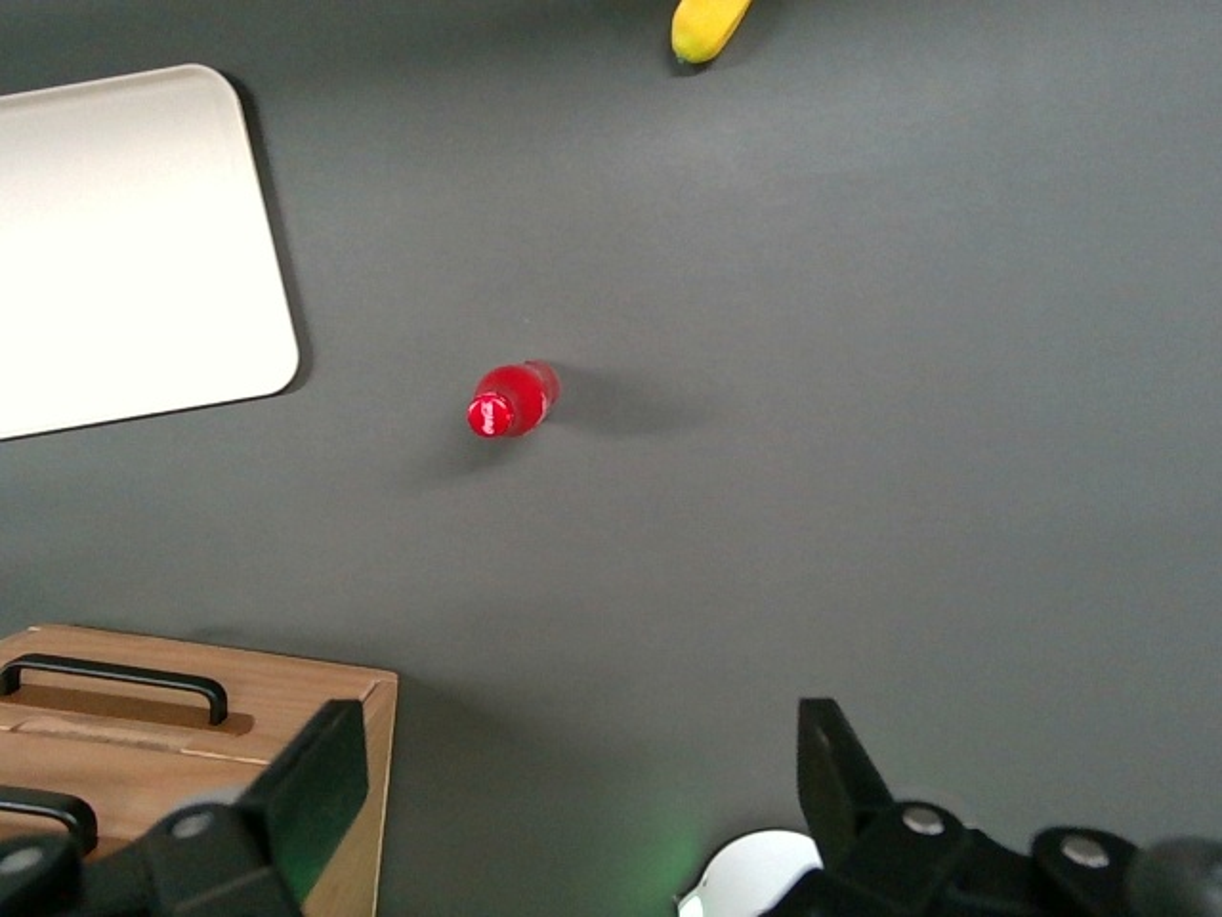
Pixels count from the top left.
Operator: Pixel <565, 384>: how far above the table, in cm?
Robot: Roughly 0.0 cm.
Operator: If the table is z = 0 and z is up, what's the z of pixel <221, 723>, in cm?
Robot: Roughly 12.2 cm.
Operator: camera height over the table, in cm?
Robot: Roughly 63.6 cm.
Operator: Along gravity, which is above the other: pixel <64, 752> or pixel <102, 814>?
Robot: Pixel <102, 814>.
